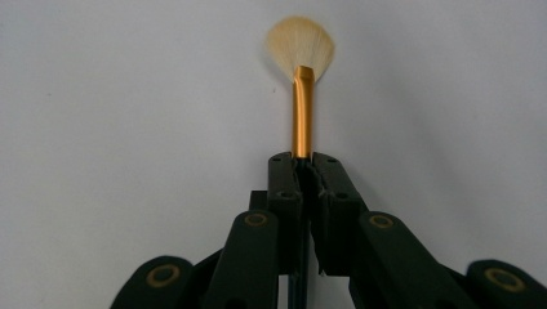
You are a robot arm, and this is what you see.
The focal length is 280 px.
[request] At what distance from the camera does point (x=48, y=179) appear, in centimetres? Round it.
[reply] Around 11 centimetres.
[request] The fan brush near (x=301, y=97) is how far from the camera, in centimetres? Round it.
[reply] That's 11 centimetres.
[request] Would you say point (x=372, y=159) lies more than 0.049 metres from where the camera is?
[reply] Yep.
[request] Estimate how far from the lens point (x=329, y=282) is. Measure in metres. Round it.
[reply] It's about 0.09 metres away.
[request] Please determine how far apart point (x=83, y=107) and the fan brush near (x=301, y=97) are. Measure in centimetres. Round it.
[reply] The distance is about 9 centimetres.
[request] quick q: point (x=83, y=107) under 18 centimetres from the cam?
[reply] Yep.
